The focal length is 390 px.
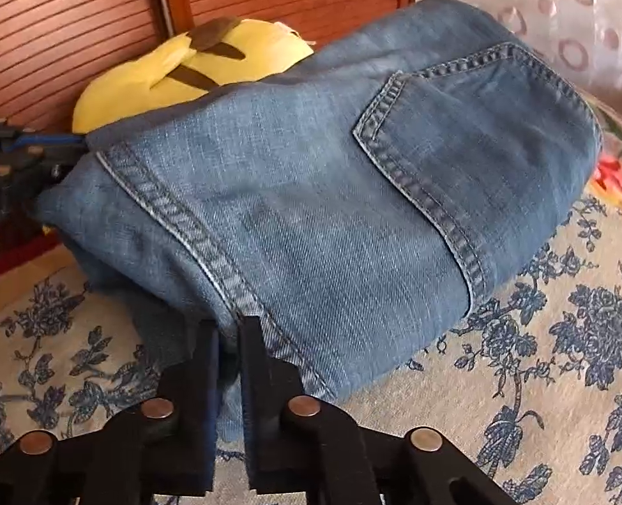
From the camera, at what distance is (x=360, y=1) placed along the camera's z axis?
809 millimetres

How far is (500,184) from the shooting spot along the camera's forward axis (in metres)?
0.154

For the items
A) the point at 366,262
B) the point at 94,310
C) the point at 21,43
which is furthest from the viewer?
the point at 21,43

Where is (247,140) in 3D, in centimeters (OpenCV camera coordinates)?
(-2.2, -4.1, 13.9)

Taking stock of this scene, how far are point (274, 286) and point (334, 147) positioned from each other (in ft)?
0.208

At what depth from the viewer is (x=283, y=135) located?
145mm

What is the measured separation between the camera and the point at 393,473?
0.231 ft

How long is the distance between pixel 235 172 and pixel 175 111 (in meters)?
0.038

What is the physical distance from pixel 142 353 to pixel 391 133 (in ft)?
0.464

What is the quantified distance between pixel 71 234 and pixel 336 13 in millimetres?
854

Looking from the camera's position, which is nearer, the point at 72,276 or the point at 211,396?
the point at 211,396

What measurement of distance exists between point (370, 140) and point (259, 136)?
0.047 m

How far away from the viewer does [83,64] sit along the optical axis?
0.495 metres

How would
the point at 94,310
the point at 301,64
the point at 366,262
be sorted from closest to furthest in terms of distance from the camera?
the point at 366,262
the point at 94,310
the point at 301,64

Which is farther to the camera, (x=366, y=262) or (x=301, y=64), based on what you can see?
(x=301, y=64)

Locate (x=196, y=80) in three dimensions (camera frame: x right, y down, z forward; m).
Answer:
(-0.146, -0.229, 0.474)

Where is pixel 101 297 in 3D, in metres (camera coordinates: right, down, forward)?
(-0.099, 0.023, 0.168)

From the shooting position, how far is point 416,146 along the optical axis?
0.159 m

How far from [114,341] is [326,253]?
101mm

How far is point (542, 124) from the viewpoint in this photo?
17.3cm

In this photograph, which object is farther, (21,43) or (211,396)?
(21,43)

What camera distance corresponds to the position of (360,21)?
845mm

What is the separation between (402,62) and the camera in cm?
19.8
